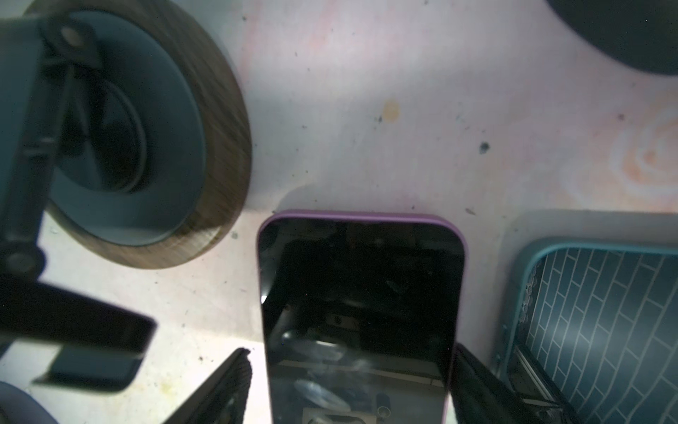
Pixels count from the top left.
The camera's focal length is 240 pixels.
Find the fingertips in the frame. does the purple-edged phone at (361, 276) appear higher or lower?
Higher.

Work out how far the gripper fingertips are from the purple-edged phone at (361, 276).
1.4 in.

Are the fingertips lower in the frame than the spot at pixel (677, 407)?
No.

